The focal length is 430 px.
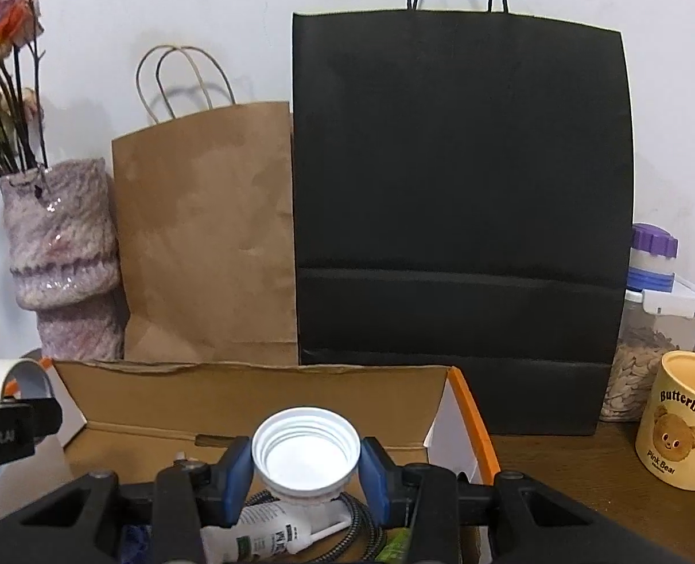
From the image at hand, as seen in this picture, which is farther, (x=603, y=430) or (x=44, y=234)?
(x=44, y=234)

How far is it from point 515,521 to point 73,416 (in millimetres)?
359

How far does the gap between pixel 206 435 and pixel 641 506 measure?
13.29 inches

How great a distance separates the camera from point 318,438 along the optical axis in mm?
143

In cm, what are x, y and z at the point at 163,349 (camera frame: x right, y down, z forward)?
(-18.6, 6.6, 40.0)

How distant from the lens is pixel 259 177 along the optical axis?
359 millimetres

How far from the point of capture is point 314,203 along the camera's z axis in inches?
11.99

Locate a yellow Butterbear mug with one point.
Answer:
[690, 426]

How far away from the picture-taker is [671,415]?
0.772ft

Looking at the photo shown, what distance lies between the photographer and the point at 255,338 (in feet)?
1.226

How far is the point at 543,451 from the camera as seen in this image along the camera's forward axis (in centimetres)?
29.1

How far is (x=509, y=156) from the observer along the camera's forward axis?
0.274m

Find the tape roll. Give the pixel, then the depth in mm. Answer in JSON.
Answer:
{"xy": [7, 375], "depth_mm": 146}

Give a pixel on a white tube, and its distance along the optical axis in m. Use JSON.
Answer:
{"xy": [271, 537], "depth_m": 0.171}

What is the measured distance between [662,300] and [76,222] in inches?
20.89

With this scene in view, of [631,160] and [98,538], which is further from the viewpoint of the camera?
[631,160]

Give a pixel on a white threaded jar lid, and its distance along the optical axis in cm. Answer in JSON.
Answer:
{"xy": [306, 451], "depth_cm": 13.7}

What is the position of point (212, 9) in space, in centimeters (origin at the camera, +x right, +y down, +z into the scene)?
(-13.4, -30.1, 37.5)

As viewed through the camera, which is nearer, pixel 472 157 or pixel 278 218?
pixel 472 157

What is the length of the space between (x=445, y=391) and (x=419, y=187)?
5.57 inches

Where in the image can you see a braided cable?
(375, 541)

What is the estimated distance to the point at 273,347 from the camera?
1.224 ft

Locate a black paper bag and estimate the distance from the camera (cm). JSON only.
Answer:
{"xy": [461, 219], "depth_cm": 29.1}
